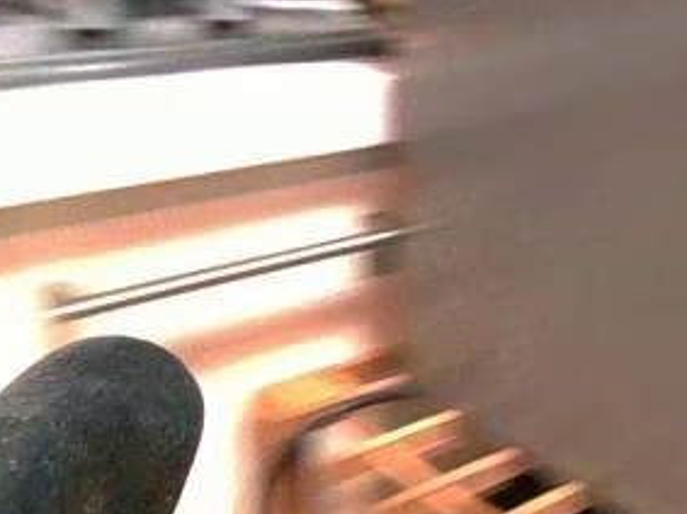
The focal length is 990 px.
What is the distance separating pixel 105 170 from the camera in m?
0.43

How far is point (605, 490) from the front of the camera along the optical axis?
0.43m

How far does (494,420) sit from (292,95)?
187 millimetres

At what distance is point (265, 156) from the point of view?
0.48 m

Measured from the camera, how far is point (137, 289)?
1.524 feet

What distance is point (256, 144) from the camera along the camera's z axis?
0.47 m

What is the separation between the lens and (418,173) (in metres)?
0.49

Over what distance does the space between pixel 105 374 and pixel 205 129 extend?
37.2 centimetres

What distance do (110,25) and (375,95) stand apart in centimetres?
13.5

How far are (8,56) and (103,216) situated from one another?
0.08 metres

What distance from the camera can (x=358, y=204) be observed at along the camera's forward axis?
52.2 centimetres

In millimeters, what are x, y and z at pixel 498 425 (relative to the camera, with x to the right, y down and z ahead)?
(77, 84, 481)

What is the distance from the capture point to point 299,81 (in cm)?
49.7

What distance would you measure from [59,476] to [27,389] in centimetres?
1.5

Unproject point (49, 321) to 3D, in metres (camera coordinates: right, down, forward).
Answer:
(-0.131, 0.030, 0.448)

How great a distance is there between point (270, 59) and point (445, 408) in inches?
7.97

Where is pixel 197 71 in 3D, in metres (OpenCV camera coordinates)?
(-0.071, -0.090, 0.494)

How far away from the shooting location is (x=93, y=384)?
0.09m
